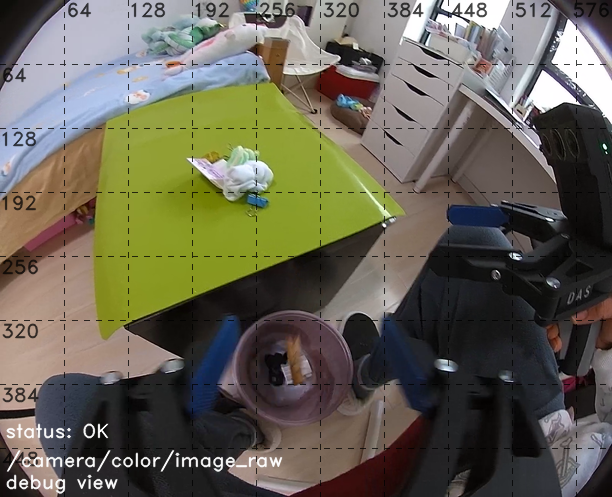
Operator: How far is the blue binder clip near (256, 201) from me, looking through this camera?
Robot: 296 millimetres from the camera.
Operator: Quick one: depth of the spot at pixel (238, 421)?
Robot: Estimated at 306 millimetres.
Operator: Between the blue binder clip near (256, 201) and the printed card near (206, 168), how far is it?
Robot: Close to 86 millimetres.
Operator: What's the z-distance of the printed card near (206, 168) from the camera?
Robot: About 276 millimetres from the camera.
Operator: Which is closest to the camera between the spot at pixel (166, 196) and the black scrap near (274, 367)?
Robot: The spot at pixel (166, 196) is in front.
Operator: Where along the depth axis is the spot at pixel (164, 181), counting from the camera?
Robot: 294 millimetres from the camera.
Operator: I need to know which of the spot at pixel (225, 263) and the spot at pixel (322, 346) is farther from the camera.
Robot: The spot at pixel (322, 346) lies farther out.
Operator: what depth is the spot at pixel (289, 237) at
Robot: It's 286 millimetres away.
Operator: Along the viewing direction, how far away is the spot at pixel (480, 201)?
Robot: 1181 millimetres from the camera.
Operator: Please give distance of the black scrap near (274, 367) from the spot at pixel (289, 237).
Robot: The distance is about 367 millimetres.
